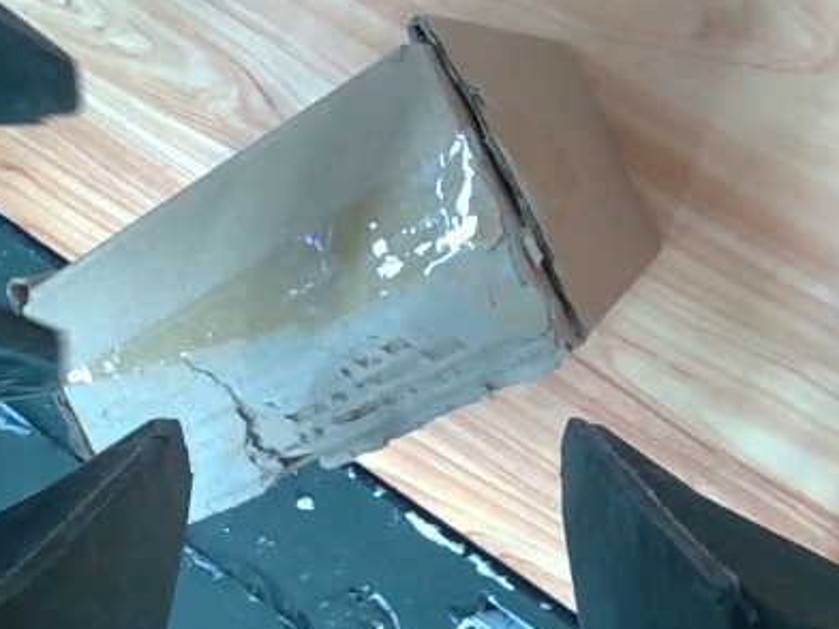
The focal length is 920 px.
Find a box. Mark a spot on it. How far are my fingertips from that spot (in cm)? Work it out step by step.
Where the fingertips would meet: pixel (337, 442), depth ≈ 14.9 cm
Box: pixel (379, 270), depth ≈ 15.6 cm
Ahead = object depth - fingertip depth = 15.6 - 14.9 = 0.7 cm
Right of the fingertips ≈ 0.7 cm
Down from the fingertips ≈ -2.8 cm
Distance = √(ahead² + right² + down²) = √(0.7² + 0.7² + (-2.8)²) = 3.0 cm
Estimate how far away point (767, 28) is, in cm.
21.9
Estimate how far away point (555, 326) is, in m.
0.148
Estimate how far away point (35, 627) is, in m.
0.085
